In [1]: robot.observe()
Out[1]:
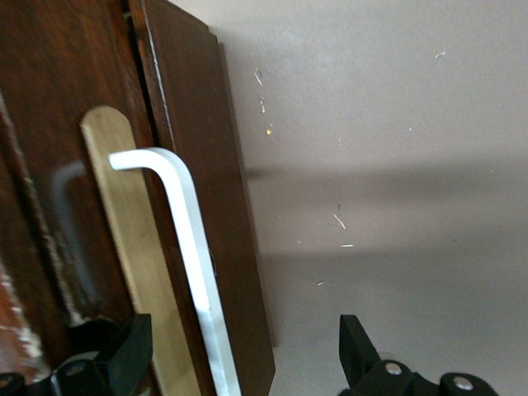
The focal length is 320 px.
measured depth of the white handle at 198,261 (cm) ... 15.0
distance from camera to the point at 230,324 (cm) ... 22.9
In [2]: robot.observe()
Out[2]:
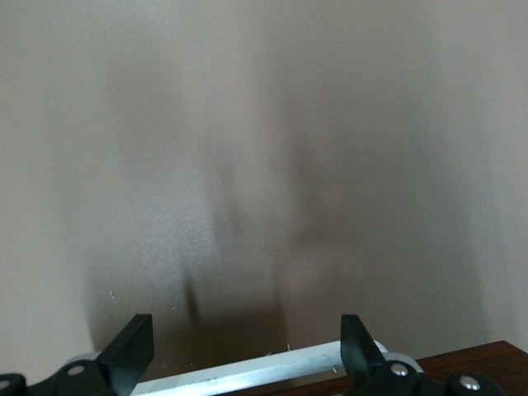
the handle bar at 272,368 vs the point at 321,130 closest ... handle bar at 272,368
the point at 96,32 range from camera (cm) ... 27.5
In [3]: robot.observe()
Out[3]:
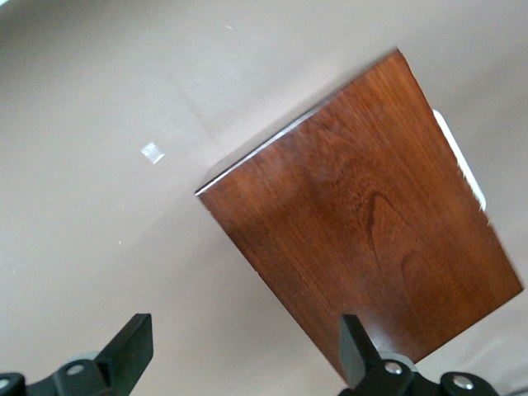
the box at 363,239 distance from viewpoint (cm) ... 35.7
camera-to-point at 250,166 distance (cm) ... 32.9
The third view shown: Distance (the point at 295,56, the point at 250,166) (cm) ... 27.1
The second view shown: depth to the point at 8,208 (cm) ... 27.9
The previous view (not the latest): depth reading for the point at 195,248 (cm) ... 28.5
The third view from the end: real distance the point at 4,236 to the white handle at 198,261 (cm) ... 7.3
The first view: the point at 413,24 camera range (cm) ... 23.0
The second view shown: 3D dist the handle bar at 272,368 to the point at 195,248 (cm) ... 14.5
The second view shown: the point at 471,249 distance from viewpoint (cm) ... 29.3
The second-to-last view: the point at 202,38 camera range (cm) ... 27.9
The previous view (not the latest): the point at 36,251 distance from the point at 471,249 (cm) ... 39.3
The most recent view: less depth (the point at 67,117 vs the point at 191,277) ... point at 67,117
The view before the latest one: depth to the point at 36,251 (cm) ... 28.1
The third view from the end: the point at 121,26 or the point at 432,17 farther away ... point at 432,17
